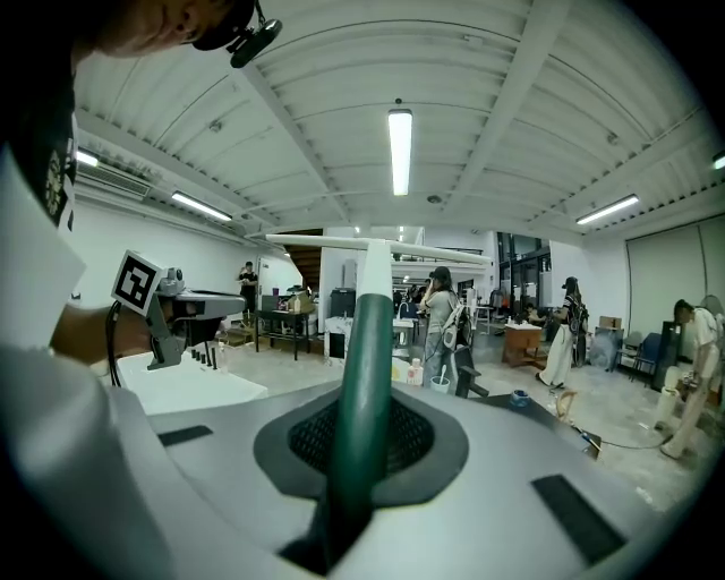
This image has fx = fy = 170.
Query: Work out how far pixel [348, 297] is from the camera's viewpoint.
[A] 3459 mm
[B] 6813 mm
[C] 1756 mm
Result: A
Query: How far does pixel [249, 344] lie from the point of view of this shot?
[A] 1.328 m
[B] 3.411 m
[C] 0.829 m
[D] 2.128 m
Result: B
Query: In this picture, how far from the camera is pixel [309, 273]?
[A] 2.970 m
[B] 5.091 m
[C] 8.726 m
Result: B
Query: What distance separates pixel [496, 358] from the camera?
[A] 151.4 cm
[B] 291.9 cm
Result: B
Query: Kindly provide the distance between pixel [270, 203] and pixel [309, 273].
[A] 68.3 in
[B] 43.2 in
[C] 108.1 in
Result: C
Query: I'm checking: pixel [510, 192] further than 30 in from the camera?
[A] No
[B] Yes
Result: B
